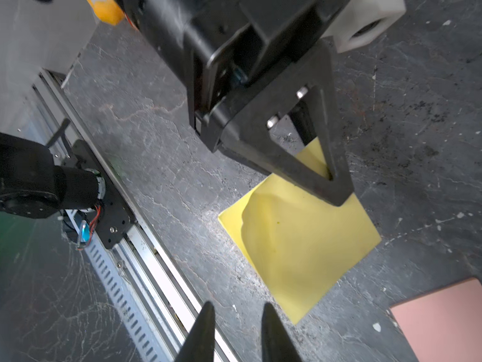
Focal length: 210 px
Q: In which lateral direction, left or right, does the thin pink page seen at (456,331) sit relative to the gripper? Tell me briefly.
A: My answer: right.
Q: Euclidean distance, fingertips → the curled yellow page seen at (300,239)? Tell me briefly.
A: 5.3 cm, roughly.
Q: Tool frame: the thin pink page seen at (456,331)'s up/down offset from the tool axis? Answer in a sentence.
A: You need 11.0 cm down.
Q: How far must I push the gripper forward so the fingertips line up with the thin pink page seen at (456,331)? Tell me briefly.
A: Approx. 6.2 cm.
